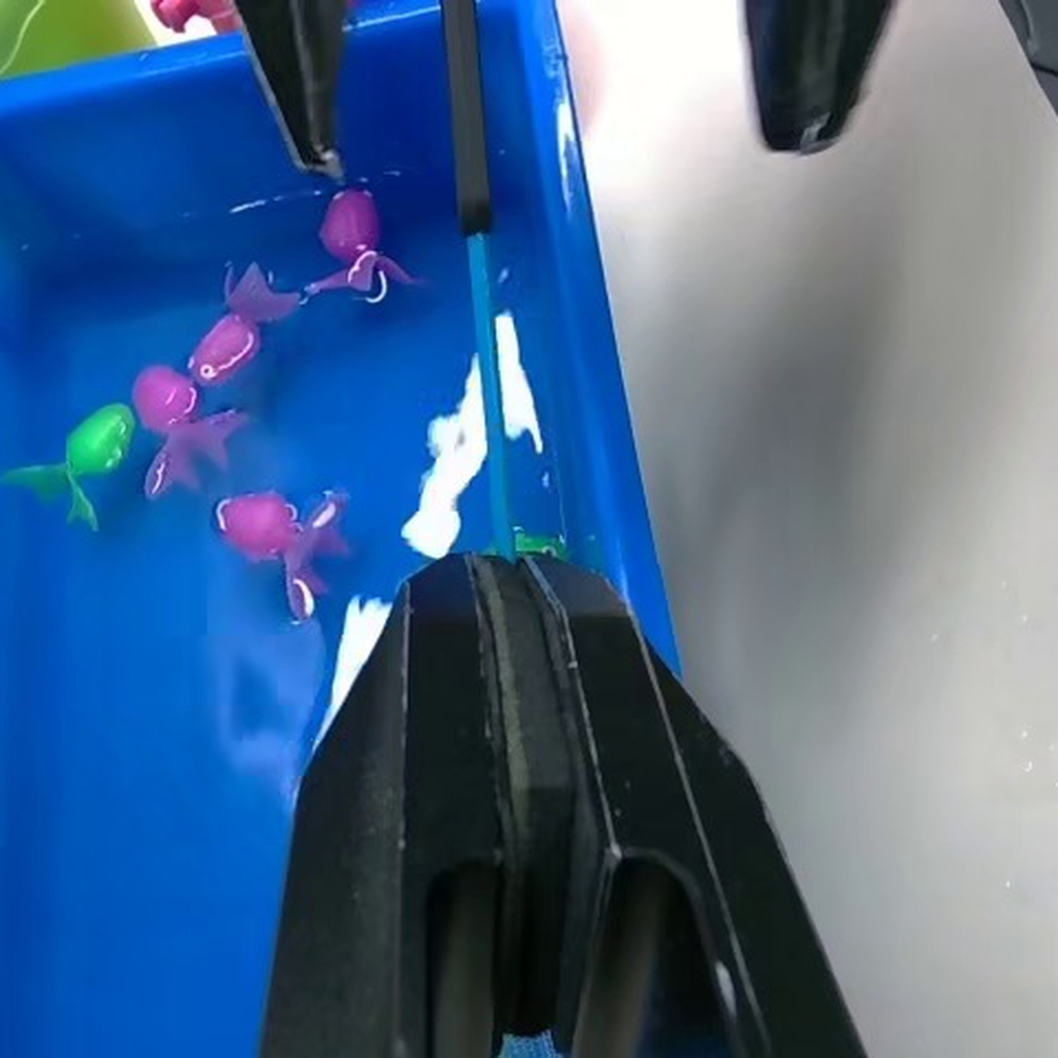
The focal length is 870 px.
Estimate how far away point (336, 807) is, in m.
0.061
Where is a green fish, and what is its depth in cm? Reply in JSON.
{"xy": [100, 441], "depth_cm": 22.8}
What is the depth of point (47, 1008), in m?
0.197
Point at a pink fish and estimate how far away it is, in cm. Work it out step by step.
Position in the image: (164, 395)
Edges: (155, 431), (247, 418)
Span in the image = sqrt((247 - 155)^2 + (431 - 418)^2) = 93 px
Physical span: about 2.6 cm
Depth = focal length * physical span / span in the image = 870 * 2.6 / 93 = 24.3 cm
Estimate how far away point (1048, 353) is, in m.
0.225
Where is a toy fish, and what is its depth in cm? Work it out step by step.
Position in the image: (349, 232)
Edges: (361, 291), (372, 196)
Span in the image = sqrt((372 - 361)^2 + (291 - 196)^2) = 96 px
Physical span: about 2.6 cm
Depth = focal length * physical span / span in the image = 870 * 2.6 / 96 = 23.6 cm
